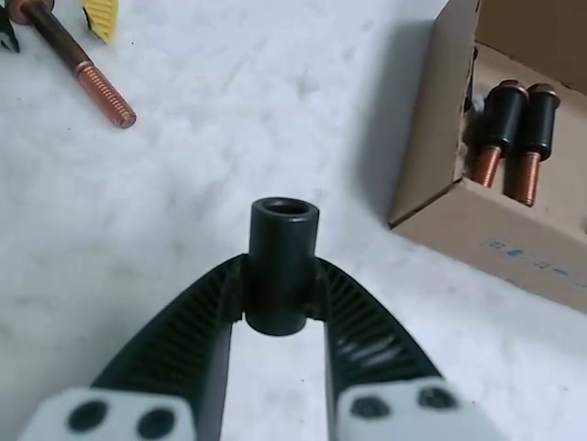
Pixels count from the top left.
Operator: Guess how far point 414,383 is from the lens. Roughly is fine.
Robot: Around 8 cm
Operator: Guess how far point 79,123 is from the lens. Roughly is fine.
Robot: Around 18 cm
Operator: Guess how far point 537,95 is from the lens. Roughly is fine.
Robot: Around 22 cm
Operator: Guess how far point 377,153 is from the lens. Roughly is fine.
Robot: Around 20 cm
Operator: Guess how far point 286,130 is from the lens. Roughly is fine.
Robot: Around 20 cm
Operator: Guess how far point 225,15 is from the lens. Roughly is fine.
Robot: Around 22 cm
